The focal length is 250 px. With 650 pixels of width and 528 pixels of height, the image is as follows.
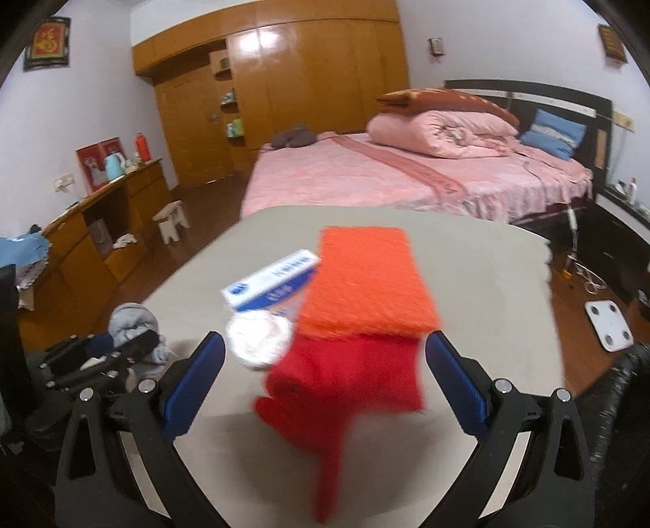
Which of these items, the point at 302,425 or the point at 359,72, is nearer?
the point at 302,425

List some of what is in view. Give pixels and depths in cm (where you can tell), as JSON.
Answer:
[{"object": "black bin bag", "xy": [626, 406]}, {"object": "red cloth", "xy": [349, 382], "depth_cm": 15.7}, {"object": "table", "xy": [488, 293], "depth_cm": 24.5}]

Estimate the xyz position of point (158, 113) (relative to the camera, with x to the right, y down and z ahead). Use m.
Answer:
(-2.459, -2.240, 2.508)

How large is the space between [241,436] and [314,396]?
84 millimetres

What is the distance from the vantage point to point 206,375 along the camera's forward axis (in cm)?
8.6

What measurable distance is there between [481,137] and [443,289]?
113.6 centimetres

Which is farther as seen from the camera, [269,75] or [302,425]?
[269,75]

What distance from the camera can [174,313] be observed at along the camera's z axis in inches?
11.55

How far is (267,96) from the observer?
2429mm

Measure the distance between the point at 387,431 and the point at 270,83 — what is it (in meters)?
3.265

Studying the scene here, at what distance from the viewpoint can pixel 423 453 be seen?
132mm

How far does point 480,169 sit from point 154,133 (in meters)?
3.771

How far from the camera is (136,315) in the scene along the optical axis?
0.518ft

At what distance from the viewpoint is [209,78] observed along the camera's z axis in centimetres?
242.2

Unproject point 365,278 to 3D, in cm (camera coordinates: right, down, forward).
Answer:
(3.2, 0.9, 19.7)

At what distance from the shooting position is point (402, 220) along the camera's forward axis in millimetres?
396

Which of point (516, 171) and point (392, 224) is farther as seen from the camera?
point (516, 171)

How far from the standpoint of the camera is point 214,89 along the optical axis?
2.539 metres
